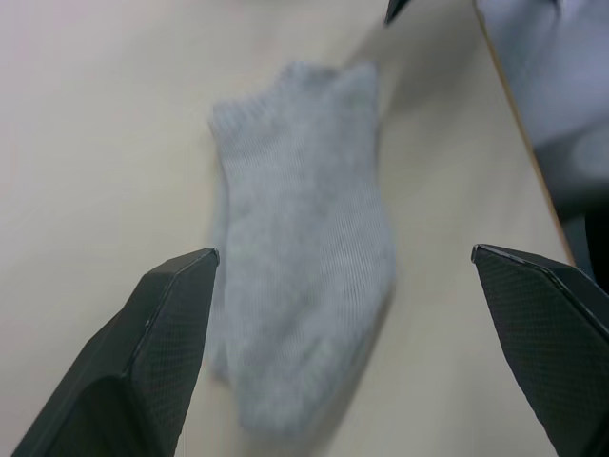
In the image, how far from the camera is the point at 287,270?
144 millimetres

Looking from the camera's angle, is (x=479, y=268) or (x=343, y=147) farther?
(x=343, y=147)

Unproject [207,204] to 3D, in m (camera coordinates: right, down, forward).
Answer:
(-0.041, -0.010, 0.160)

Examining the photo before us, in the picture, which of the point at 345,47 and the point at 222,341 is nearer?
the point at 222,341

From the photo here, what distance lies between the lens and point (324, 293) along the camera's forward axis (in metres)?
0.14

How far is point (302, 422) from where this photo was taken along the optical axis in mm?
125

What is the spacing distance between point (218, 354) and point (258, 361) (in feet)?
0.05

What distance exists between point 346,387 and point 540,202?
0.12 meters

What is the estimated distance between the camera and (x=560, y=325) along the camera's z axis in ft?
0.22

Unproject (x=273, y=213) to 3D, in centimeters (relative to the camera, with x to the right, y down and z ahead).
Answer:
(-1.3, -0.6, 15.5)

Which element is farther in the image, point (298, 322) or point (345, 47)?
point (345, 47)

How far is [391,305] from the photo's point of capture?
14.3cm

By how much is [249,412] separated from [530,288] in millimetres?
93

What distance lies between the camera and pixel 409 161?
17.9cm

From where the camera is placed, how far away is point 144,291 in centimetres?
7.0

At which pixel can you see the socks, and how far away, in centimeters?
(304, 239), 15.1 centimeters

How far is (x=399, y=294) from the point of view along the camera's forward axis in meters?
0.14

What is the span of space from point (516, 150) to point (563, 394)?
0.489ft
